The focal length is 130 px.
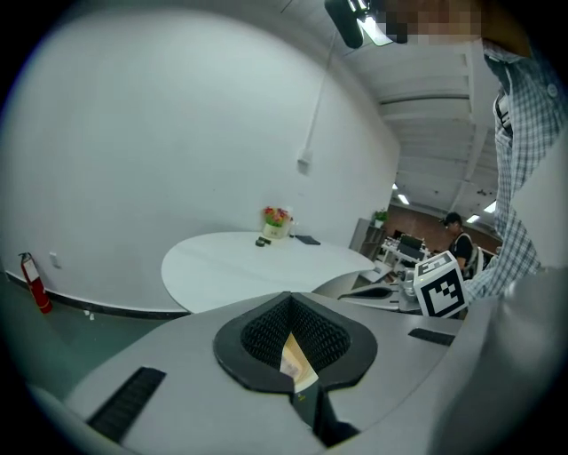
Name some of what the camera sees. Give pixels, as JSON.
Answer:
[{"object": "drawer", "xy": [294, 360]}]

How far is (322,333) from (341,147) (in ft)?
4.288

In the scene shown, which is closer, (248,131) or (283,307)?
(283,307)

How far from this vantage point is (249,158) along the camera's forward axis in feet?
2.337

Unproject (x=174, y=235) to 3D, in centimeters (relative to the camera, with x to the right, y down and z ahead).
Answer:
(-62.2, 5.1, 62.0)

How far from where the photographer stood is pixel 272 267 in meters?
0.505

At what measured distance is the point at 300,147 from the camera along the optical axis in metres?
0.848

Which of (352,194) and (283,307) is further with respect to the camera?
(352,194)

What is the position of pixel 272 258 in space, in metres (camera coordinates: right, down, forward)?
(-0.059, 0.140, 0.585)

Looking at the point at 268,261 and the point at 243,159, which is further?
the point at 243,159

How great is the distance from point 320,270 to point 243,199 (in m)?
0.578

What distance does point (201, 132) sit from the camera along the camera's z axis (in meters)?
0.537

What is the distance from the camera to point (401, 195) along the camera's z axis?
3489 millimetres

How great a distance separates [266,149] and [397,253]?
3945 millimetres

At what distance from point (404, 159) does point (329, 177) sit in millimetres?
2494

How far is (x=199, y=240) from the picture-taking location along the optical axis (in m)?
0.542

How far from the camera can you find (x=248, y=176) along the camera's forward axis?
74.2cm

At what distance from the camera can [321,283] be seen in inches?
18.87
